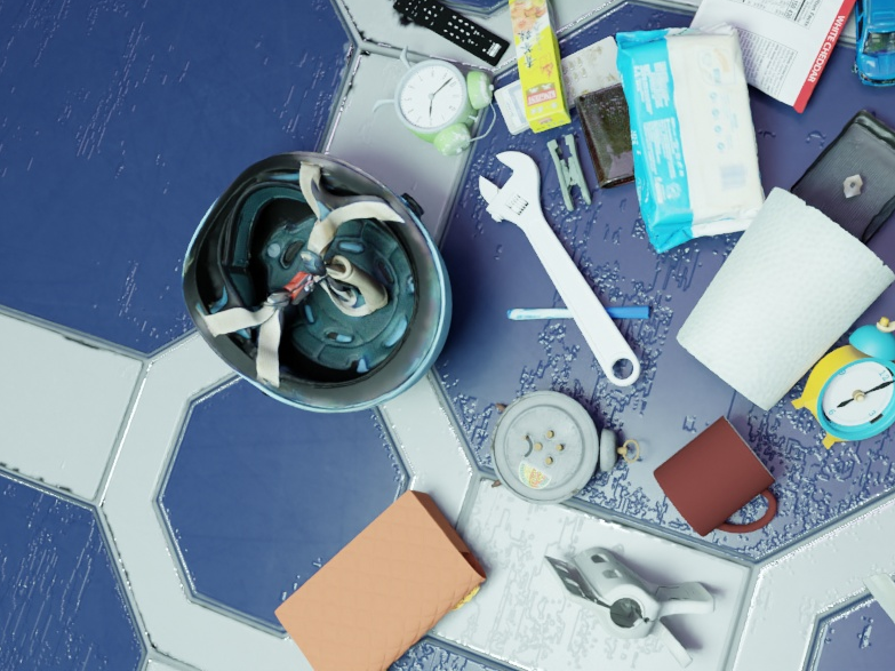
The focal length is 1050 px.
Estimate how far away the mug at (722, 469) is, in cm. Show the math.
Opposite edges: (691, 440), (761, 528)
True span ≈ 10.1 cm
Span in pixels = √((761 - 691)² + (528 - 440)²) = 112 px
Distance from the camera = focal length × true span / span in pixels = 1050 × 10.1 / 112 = 94.7 cm
